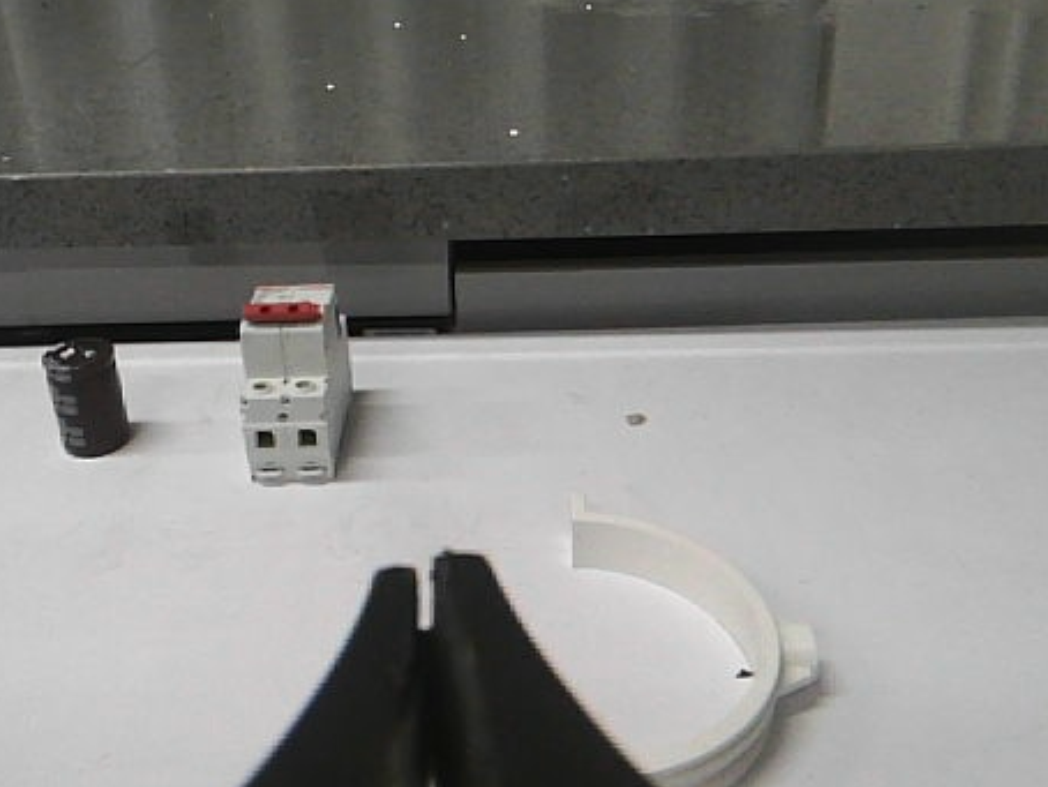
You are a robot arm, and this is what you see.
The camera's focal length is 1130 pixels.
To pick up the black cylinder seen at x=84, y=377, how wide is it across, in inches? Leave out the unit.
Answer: 1.1
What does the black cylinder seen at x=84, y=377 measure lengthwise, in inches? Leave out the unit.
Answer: 2.1
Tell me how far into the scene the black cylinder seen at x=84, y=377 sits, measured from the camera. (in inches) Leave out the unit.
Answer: 19.2
